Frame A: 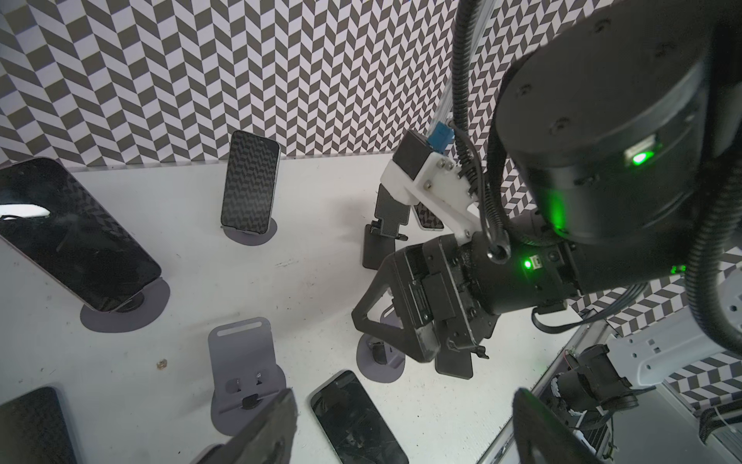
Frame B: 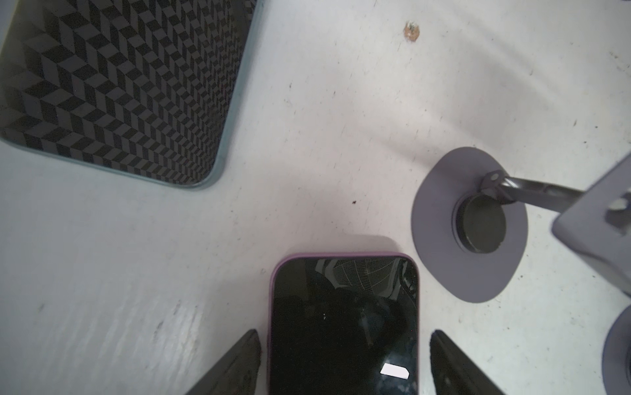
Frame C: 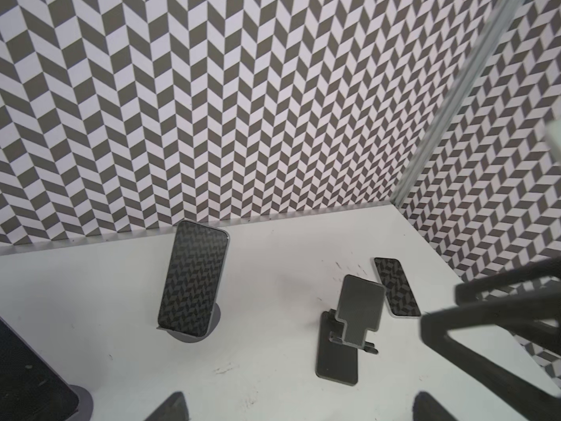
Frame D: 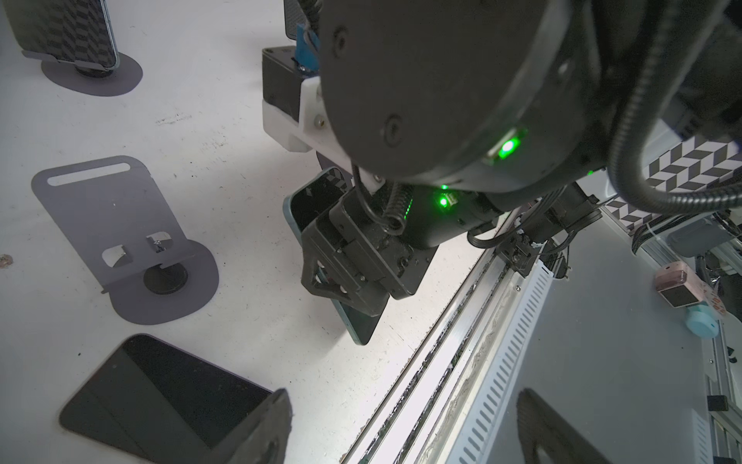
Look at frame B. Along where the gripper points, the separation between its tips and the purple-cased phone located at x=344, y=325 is 0.3 in.
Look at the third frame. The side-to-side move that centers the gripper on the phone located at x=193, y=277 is 5.3 in to the left.
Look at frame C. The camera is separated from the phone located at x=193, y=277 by 15.1 in.
